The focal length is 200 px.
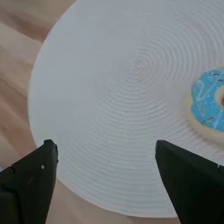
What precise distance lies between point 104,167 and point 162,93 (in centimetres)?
11.6

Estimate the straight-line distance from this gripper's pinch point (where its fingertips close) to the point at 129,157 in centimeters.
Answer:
14.2

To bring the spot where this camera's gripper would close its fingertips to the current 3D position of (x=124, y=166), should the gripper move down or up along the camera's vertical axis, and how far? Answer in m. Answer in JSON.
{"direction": "down", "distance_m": 0.047}

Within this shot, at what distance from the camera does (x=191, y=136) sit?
22.9cm

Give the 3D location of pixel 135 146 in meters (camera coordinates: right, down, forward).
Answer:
(0.028, 0.040, 0.247)

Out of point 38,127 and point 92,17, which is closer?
point 38,127

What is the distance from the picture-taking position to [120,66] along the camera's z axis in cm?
28.6

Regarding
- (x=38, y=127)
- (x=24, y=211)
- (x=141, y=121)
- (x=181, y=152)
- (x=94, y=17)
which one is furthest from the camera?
(x=94, y=17)

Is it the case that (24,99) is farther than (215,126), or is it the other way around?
(24,99)

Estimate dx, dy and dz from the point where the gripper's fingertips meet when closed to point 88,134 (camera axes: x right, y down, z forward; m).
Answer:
(-0.031, 0.012, 0.164)

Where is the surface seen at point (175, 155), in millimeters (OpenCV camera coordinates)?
(27, 19, 90)

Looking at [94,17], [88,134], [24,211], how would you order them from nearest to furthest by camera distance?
[24,211]
[88,134]
[94,17]

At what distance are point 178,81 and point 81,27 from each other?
18.7cm

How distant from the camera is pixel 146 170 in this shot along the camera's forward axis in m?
0.235

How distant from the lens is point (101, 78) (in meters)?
0.291

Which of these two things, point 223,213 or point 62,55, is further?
point 62,55

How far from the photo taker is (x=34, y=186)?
0.228 feet

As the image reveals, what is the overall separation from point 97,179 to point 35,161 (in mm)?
187

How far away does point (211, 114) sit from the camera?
20.1cm

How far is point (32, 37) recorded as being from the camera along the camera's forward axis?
1.243 feet

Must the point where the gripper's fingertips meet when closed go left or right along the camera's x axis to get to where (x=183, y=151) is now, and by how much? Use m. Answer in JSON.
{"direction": "right", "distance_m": 0.034}

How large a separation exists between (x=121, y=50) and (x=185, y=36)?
8.3 centimetres

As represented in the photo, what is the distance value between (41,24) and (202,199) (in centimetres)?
40.1

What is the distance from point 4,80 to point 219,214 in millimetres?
401

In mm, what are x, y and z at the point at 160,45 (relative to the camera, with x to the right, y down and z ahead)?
(63, -86, 273)

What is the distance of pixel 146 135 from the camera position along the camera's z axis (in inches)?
9.69

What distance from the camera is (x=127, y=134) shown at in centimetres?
25.4
